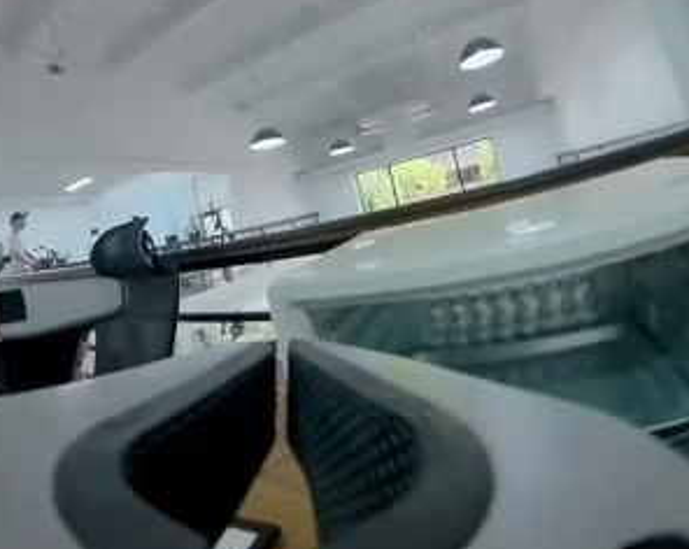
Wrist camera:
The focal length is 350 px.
Query: closest to cam between the point at (x=450, y=5) and the point at (x=52, y=301)?
Result: the point at (x=52, y=301)
Query: closest to cam between the point at (x=3, y=287) and the point at (x=324, y=1)?
Result: the point at (x=3, y=287)
Query: closest to cam between the point at (x=22, y=1) and the point at (x=264, y=52)?
Result: the point at (x=22, y=1)
Query: Could you estimate how far the point at (x=8, y=338) is from the camera?
Result: about 0.18 m
Query: Based on this photo, what's the distance between the point at (x=22, y=1) and the point at (x=324, y=1)?
Result: about 3.42 m
